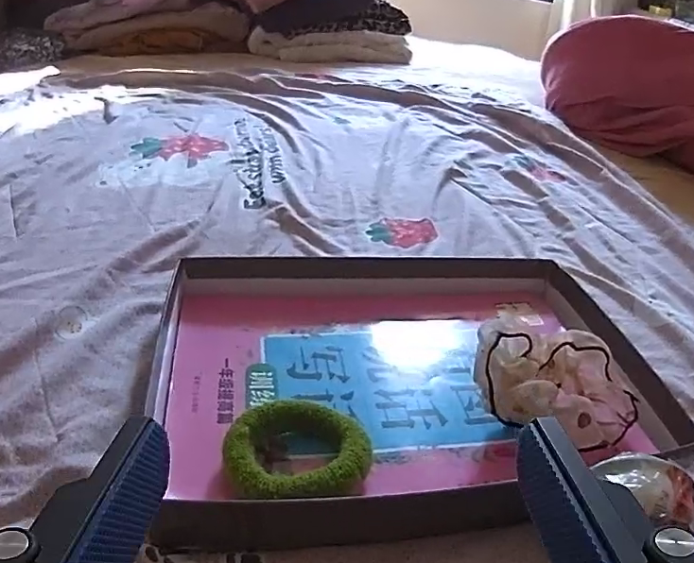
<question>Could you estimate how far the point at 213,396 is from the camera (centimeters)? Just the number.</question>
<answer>33.7</answer>
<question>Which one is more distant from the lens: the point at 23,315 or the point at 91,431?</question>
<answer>point at 23,315</answer>
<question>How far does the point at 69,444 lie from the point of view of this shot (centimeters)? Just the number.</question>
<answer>28.4</answer>
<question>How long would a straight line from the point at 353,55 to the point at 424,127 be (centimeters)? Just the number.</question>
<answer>54.2</answer>
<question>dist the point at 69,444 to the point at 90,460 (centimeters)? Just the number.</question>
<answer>1.9</answer>
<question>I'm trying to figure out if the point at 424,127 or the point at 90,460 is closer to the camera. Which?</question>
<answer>point at 90,460</answer>
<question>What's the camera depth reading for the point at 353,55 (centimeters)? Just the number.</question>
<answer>125.2</answer>
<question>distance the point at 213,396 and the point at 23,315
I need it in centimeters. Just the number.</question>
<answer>16.2</answer>
